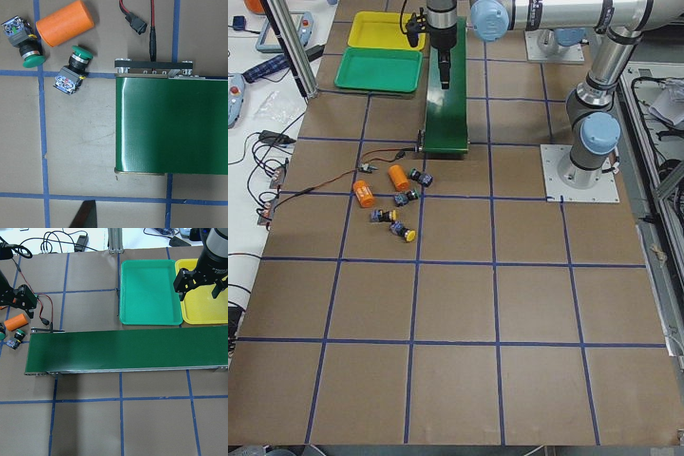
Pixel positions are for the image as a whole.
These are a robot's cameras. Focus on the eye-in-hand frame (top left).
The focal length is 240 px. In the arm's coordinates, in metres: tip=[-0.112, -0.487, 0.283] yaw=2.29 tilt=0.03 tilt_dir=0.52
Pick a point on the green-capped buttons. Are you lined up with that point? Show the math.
Green-capped buttons: at (32, 56)
Spot straight below the gripper: (159, 134)
Error right in the image ≈ -0.206 m
Error up in the image ≈ 0.127 m
Image right, in the arm's axes = (cos(yaw), sin(yaw)) = (cos(2.29), sin(2.29)) = (-0.659, 0.752)
Image up, in the arm's axes = (-sin(yaw), cos(yaw)) = (-0.752, -0.659)
Move = error right × image right + error up × image up = -0.206 × (-0.659, 0.752) + 0.127 × (-0.752, -0.659) = (0.040, -0.239) m
Goal = tip + move = (-0.112, -0.487) + (0.040, -0.239) = (-0.072, -0.726) m
Length of the move = √(0.040² + (-0.239)²) = 0.242 m
Lined up (within 0.02 m)? 0.242 ≥ 0.02, so no
